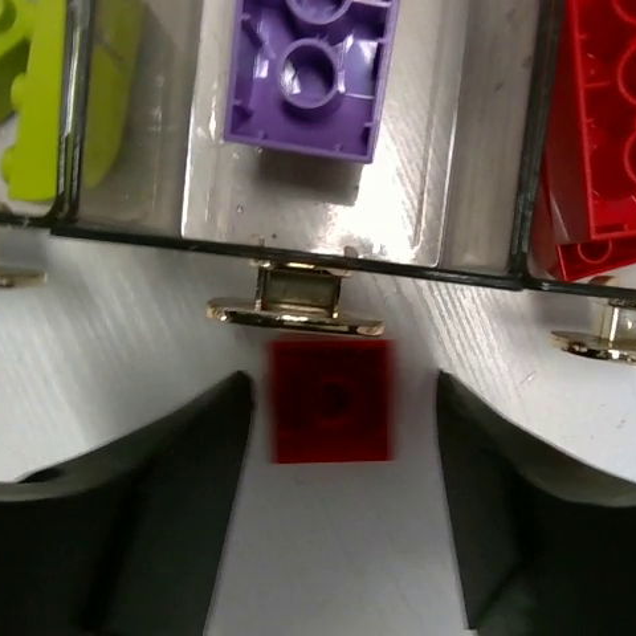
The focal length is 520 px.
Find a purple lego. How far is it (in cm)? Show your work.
Location: (309, 58)
Edges: (233, 60), (386, 82)
Apparent span = sqrt((386 - 233)^2 + (82 - 60)^2) = 155 px
True span ≈ 3.0 cm
Distance from the camera = focal length * true span / apparent span = 520 * 3.0 / 155 = 10.1 cm
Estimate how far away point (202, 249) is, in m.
0.085
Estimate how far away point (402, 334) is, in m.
0.154
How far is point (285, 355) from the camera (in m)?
0.140
